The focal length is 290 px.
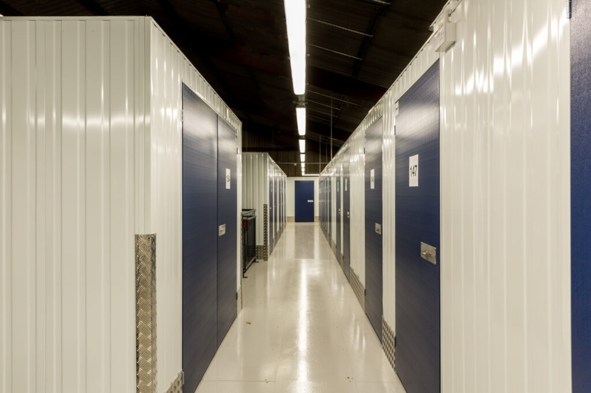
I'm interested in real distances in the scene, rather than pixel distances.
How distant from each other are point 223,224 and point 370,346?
84.1 inches

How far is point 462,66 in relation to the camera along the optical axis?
5.30ft

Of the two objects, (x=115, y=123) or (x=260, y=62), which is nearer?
(x=115, y=123)

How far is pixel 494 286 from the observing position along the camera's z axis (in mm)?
1327

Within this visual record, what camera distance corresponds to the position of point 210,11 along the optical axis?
4.86 m

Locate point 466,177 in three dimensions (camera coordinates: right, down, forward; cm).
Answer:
(92, -10, 157)

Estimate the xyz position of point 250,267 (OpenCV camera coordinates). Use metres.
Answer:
(-1.05, 1.67, 6.87)

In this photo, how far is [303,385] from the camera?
257cm

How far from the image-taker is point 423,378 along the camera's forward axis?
2.08 m

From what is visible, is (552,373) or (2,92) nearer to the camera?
(552,373)

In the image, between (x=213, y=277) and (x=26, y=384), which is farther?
(x=213, y=277)

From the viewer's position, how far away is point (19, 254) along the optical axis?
1736 mm

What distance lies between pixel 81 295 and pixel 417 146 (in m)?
2.45

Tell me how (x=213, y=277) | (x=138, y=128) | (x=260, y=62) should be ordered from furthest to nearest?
1. (x=260, y=62)
2. (x=213, y=277)
3. (x=138, y=128)

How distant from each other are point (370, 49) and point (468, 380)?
4.87 m

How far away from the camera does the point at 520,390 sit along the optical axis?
1.16 m

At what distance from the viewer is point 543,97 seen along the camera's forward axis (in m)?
1.05

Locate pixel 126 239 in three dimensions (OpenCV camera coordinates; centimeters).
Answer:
(-100, 25, 173)

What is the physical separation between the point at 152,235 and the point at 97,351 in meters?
0.75

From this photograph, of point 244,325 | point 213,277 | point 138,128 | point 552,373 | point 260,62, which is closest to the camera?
point 552,373

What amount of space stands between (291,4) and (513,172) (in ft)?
5.58

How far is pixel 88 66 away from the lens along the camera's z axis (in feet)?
5.72

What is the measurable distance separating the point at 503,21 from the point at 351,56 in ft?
14.4
